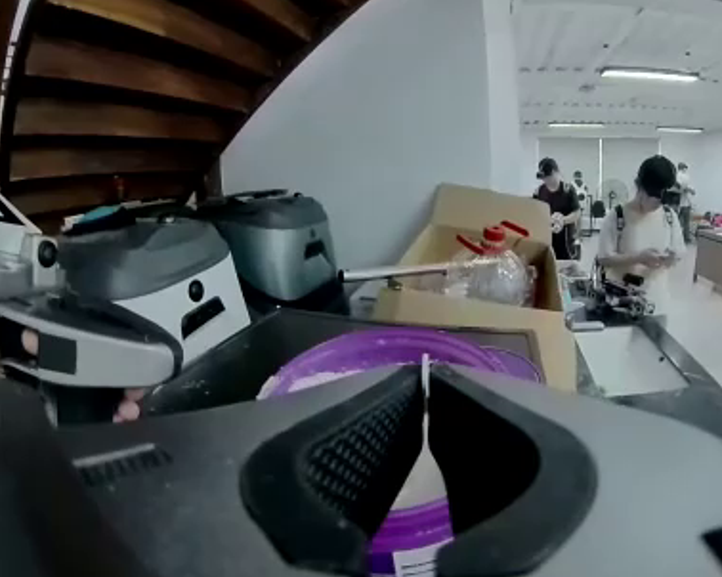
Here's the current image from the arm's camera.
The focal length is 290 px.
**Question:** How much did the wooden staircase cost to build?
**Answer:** I can't tell what the staircase cost from a photo.

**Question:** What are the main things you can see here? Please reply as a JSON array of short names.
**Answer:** ["black gripper jaws", "purple round container", "open cardboard box", "clear plastic container with red cap", "grey and white machines", "wooden staircase", "people in black caps", "ceiling lights", "standing fan"]

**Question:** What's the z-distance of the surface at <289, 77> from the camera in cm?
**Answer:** 135.7 cm

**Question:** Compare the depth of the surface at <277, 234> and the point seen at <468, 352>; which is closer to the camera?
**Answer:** the point seen at <468, 352>

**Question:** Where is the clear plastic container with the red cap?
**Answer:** It is in the open cardboard box.

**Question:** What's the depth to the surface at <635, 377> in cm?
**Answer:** 65.0 cm

